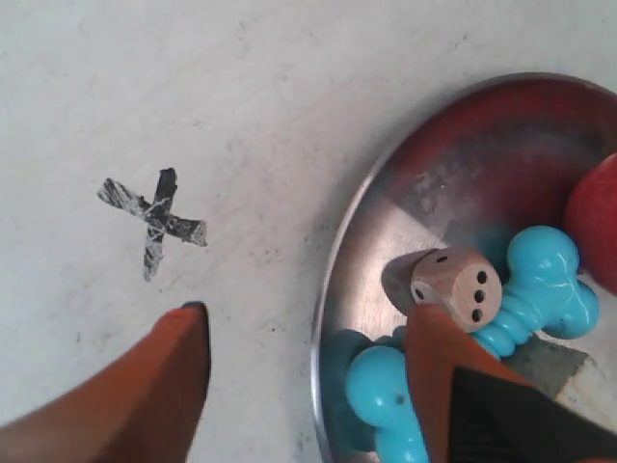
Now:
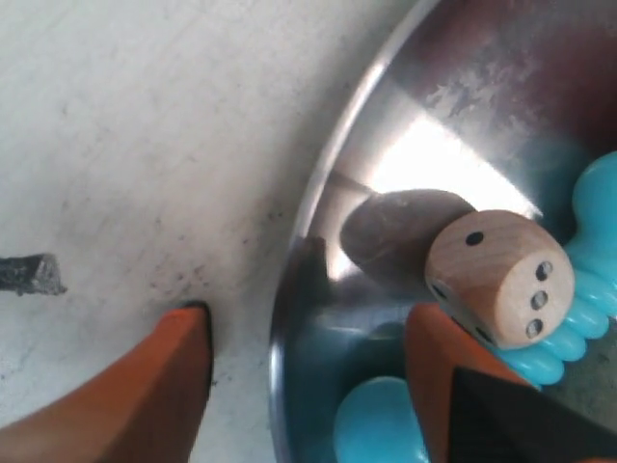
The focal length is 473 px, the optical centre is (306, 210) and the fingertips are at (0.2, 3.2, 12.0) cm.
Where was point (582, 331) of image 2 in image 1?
[513, 335]
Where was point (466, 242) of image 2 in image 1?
[436, 261]
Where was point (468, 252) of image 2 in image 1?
[436, 265]
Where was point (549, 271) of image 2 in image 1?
[485, 278]
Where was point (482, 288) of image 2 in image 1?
[444, 281]
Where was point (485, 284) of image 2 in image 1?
[446, 278]
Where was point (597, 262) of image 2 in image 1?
[522, 292]
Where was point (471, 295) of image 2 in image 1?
[438, 286]
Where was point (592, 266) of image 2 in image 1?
[519, 294]
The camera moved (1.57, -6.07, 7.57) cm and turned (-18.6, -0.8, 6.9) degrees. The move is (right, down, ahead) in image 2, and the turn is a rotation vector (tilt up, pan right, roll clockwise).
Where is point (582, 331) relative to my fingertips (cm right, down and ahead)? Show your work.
Same point in image 1: (513, 335)
Lens distortion: small
With the camera's turn undone = (513, 335) rotated by (18.6, 0.8, -6.9) degrees = (520, 154)
Shift in y = 154 - 331 = -177 px
Pixels from centre = 154 - 210 = -56 px
Depth = (focal length · move down - pixels from centre · move ahead) / shift = (473 · (-6.07) - (-56) · 7.57) / (-177) = (-2871.11 - (-423.92)) / (-177) = -2447.19 / (-177) = 13.8 cm
Right of the camera ≈ 7.9 cm
Down from the camera ≈ 3.5 cm
Offset = (right, down, depth) - fingertips = (7.9, 3.5, 13.8) - (0.2, 3.2, 12.0) = (7.7, 0.3, 1.8) cm
Between the fingers? no
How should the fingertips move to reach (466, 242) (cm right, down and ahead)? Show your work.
Same point in image 1: (436, 261)
Lens distortion: small
With the camera's turn undone = (436, 261) rotated by (18.6, 0.8, -6.9) degrees = (442, 89)
Shift in y = 89 - 242 = -153 px
Pixels from centre = 89 - 210 = -121 px
Depth = (focal length · move down - pixels from centre · move ahead) / shift = (473 · (-6.07) - (-121) · 7.57) / (-153) = (-2871.11 - (-915.97)) / (-153) = -1955.14 / (-153) = 12.8 cm
Right of the camera = (x - centre x) · depth / focal length = (466 - 306) · 12.8 / 473 = 4.3 cm
Down from the camera = (y - centre y) · depth / focal length = (242 - 210) · 12.8 / 473 = 0.9 cm
Offset = (right, down, depth) - fingertips = (4.3, 0.9, 12.8) - (0.2, 3.2, 12.0) = (4.1, -2.3, 0.8) cm
Between the fingers? no
